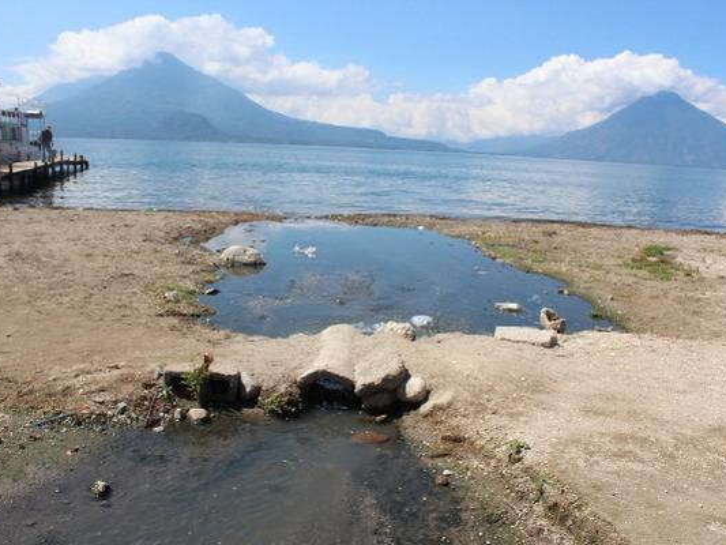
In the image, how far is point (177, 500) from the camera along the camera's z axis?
28.4ft

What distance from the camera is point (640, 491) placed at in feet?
28.2

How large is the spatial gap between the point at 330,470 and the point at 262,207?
39688 mm

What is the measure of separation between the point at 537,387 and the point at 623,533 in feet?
13.9

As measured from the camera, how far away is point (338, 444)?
10.6 m

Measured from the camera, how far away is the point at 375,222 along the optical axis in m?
39.5

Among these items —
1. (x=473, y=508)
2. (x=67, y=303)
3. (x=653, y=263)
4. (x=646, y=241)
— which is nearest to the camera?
(x=473, y=508)

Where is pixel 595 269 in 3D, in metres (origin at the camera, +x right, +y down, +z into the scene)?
(10.22, -0.15, 26.88)

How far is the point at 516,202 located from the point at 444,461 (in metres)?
62.4

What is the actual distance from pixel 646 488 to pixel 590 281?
16.9 meters

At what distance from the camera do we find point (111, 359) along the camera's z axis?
1237cm

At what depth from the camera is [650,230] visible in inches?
1726

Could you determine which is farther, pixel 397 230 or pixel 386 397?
pixel 397 230

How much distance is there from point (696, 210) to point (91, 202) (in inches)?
2625

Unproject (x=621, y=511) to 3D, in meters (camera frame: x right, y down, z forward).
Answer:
(3.45, 3.19, 8.19)

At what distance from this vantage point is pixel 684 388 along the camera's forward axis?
1225 cm

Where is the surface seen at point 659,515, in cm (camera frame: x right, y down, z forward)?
(390, 319, 806)

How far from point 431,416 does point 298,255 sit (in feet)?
55.9

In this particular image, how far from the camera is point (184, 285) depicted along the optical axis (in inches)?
766

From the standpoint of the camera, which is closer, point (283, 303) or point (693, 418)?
point (693, 418)

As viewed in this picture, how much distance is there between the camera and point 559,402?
1132 cm

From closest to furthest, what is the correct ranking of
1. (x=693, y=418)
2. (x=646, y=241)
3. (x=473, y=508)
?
(x=473, y=508), (x=693, y=418), (x=646, y=241)

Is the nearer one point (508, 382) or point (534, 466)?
point (534, 466)
